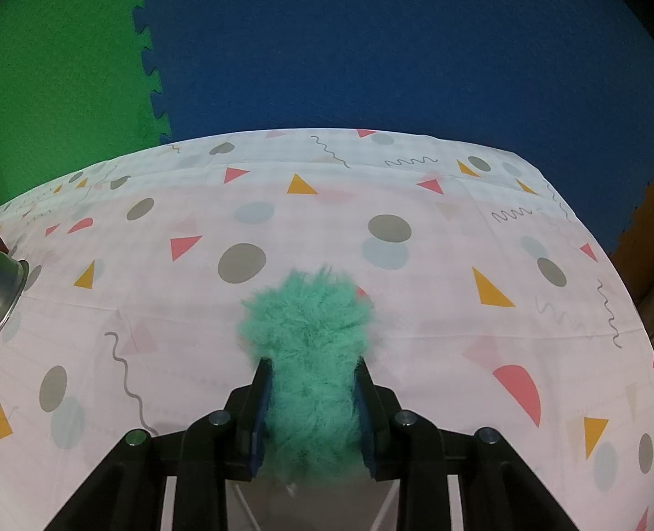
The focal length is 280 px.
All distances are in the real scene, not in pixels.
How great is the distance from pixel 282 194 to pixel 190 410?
175mm

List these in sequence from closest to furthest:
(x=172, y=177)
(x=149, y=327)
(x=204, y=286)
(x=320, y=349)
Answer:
(x=320, y=349), (x=149, y=327), (x=204, y=286), (x=172, y=177)

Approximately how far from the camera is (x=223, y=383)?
11.4 cm

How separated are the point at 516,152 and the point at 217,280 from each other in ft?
1.46

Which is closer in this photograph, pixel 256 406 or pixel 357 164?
pixel 256 406

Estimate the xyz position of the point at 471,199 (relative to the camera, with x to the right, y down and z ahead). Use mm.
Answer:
(134, -63, 233)

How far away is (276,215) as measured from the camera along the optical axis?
20.3 centimetres

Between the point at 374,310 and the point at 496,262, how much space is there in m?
0.11

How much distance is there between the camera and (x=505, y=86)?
0.902 feet

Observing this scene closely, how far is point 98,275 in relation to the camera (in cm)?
16.1

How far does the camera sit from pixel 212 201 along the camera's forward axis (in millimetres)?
220

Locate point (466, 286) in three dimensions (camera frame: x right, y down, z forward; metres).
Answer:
(0.086, 0.011, 0.158)

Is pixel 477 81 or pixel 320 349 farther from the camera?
pixel 477 81

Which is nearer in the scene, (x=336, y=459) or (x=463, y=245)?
(x=336, y=459)

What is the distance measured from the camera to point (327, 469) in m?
0.08

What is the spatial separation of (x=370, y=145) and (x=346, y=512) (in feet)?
1.06

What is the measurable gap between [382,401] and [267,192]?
0.623 ft

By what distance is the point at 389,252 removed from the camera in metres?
0.18

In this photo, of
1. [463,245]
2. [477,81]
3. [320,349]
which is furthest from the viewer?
[477,81]

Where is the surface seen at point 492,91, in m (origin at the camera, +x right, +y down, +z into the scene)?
(0.231, -0.245, 0.284)

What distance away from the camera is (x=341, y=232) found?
0.19 metres

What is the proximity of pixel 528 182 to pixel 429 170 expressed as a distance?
0.15 metres

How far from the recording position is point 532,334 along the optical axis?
0.435 feet
